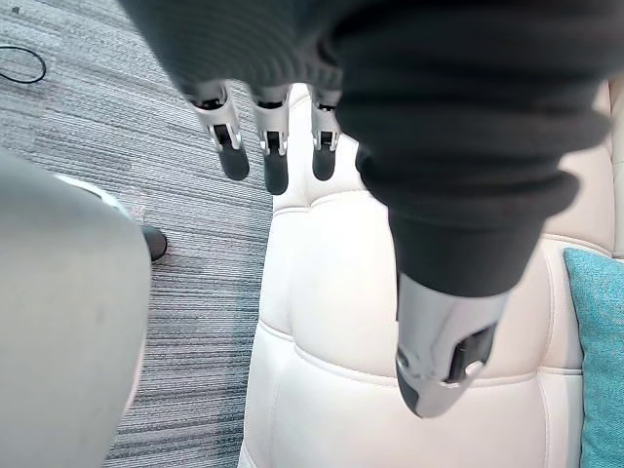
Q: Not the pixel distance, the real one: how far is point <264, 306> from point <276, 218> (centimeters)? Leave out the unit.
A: 15.0
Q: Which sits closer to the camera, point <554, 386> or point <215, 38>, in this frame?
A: point <215, 38>
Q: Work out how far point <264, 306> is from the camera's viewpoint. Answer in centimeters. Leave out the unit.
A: 48.9
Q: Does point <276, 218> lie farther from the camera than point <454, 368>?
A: Yes
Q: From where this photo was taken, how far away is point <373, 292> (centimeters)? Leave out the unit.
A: 30.2
